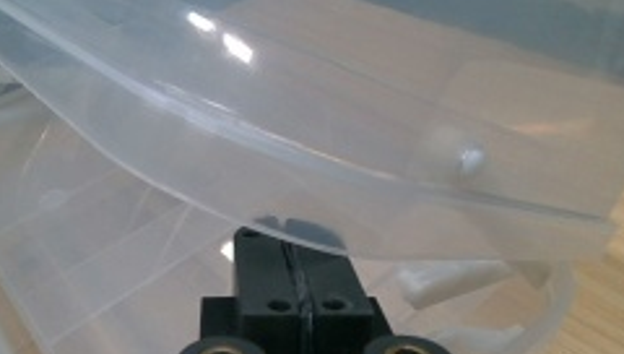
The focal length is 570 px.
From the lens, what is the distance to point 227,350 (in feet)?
0.230

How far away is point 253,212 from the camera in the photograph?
0.117 meters

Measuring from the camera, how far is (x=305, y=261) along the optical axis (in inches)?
3.82

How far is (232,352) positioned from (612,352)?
0.954 ft

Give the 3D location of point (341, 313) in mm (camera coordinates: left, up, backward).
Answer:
(-4, -19, -80)

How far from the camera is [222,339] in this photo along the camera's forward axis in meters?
0.072

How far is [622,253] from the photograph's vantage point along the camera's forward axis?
0.356m

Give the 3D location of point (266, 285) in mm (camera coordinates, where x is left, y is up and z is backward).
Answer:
(7, -17, -87)

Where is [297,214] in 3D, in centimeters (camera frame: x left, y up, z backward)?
(0.3, -0.8, -11.6)

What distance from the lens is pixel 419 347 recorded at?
0.246 ft

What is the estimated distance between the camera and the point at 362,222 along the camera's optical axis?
119mm

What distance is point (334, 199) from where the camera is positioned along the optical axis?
0.117m

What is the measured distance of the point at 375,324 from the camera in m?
0.085
